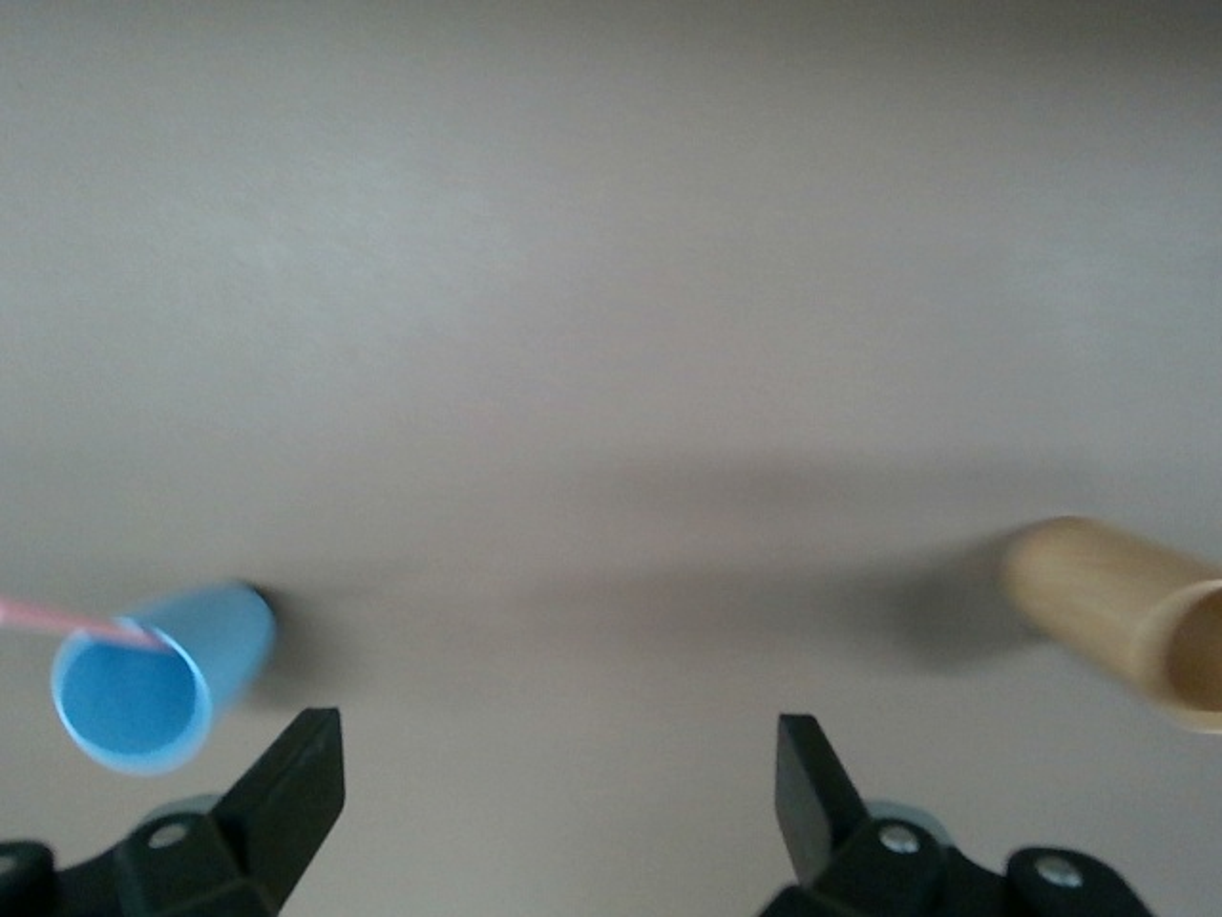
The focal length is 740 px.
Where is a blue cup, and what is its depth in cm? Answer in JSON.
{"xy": [153, 681], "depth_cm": 42.7}
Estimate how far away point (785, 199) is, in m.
0.439
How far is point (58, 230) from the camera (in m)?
0.441
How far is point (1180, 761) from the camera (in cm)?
49.7
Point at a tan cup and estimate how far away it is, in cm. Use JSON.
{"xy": [1125, 614], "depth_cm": 37.7}
